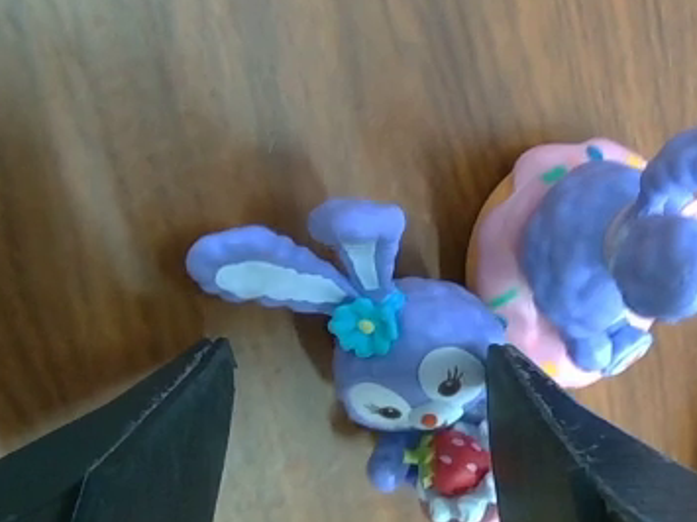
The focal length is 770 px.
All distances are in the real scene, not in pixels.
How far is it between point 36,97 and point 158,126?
0.070 ft

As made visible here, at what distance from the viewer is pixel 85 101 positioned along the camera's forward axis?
0.458 feet

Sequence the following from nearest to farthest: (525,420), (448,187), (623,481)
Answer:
(623,481)
(525,420)
(448,187)

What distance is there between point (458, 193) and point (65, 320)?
89mm

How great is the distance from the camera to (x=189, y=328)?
0.519 feet

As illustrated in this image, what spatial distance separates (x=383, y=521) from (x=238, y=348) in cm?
6.3

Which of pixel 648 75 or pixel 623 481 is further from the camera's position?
pixel 648 75

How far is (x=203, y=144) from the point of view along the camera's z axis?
5.93 inches

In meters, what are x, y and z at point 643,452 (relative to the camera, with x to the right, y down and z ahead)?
(0.036, 0.023, 0.091)

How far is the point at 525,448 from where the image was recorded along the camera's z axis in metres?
0.104

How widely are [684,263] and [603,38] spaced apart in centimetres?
10.1

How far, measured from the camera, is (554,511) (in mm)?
86

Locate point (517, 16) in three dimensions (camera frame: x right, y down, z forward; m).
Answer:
(0.040, -0.057, 0.175)

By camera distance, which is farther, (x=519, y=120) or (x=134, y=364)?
(x=519, y=120)

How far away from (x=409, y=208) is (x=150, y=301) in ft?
0.197

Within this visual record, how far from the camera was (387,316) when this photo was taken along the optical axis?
14.6 centimetres

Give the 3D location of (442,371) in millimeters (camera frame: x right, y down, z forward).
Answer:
(18, 21, 148)

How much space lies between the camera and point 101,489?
8.5 centimetres

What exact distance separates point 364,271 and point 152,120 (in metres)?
0.049

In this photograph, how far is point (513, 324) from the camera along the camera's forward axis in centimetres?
16.3

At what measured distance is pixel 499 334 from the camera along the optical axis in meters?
0.157

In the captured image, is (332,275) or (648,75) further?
(648,75)

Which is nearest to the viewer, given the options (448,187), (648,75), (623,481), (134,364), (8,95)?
(623,481)
